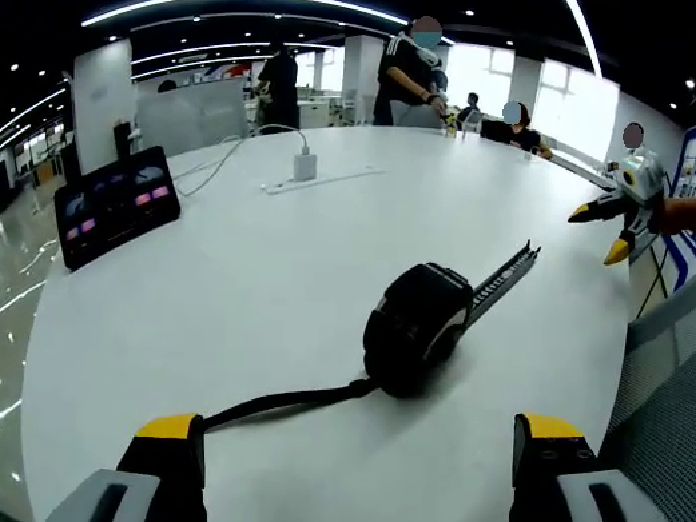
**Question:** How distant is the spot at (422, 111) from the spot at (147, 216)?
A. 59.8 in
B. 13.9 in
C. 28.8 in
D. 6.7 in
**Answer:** A

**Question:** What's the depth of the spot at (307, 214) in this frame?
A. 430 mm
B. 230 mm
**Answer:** A

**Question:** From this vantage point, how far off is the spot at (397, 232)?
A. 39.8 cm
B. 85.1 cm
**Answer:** A

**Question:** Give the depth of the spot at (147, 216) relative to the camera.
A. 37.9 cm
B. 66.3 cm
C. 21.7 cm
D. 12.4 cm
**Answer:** A

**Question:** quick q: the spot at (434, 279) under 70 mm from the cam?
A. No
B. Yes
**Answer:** A

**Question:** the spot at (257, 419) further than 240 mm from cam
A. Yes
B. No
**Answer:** B

